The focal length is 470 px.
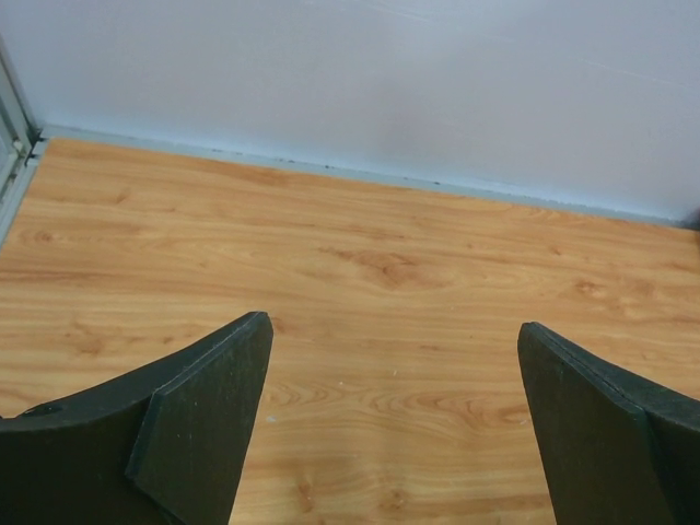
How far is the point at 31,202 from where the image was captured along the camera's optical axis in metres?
0.561

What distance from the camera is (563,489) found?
0.340ft

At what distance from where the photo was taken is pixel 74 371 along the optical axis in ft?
1.545

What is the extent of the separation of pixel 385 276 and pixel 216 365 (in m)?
0.505

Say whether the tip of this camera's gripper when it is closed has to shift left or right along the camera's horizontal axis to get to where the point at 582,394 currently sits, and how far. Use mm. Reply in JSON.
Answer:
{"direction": "right", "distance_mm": 35}

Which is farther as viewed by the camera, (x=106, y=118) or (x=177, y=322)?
(x=106, y=118)

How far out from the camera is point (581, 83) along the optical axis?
601 millimetres

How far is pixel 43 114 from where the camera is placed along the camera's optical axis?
2.068 feet

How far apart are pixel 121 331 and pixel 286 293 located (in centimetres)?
17.3

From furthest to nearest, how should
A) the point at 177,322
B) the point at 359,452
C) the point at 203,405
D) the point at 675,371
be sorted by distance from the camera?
1. the point at 675,371
2. the point at 177,322
3. the point at 359,452
4. the point at 203,405

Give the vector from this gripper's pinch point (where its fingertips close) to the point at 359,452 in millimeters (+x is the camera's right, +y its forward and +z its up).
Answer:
(-3, 332, -174)

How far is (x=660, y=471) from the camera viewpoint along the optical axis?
0.214 feet

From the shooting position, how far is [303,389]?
1.658ft

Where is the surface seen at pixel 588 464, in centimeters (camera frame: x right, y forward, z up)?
(4.9, 9.1, -4.1)

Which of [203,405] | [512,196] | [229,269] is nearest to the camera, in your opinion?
[203,405]

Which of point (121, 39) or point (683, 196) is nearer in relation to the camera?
point (121, 39)

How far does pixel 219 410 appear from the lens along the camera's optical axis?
11.2 cm

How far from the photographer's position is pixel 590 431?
0.090 meters

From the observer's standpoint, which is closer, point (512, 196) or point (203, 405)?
point (203, 405)

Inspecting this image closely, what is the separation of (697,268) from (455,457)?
589mm

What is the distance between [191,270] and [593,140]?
0.595m

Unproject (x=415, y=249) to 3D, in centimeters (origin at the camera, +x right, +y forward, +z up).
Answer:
(9.0, 64.4, 1.7)

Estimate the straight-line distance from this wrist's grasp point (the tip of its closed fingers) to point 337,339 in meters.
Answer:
0.404

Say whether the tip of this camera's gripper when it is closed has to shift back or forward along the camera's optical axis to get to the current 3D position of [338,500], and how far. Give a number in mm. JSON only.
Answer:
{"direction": "forward", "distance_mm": 303}

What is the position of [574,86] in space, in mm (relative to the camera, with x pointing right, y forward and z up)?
(301, 605, 235)

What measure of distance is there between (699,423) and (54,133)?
739 millimetres

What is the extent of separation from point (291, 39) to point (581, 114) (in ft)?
1.336
